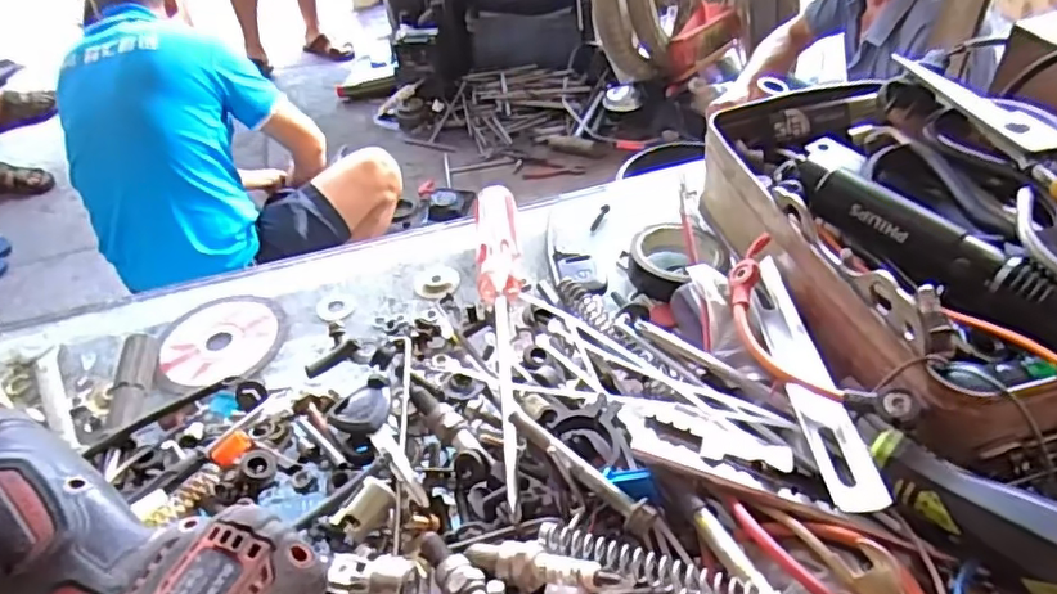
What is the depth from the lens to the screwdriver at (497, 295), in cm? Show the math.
Opposite edges: (512, 194), (510, 520)
Real span across the view ≈ 17.8 cm
Span in pixels = √((512 - 510)² + (520 - 194)²) = 326 px
Focal length ≈ 730 px
Distance = focal length × real span / span in pixels = 730 × 17.8 / 326 = 39.9 cm
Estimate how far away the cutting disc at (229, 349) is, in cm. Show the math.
Opposite edges: (157, 357), (287, 323)
Real span across the view ≈ 7.8 cm
Span in pixels = √((287 - 157)² + (357 - 323)²) = 134 px
Distance = focal length × real span / span in pixels = 730 × 7.8 / 134 = 42.5 cm
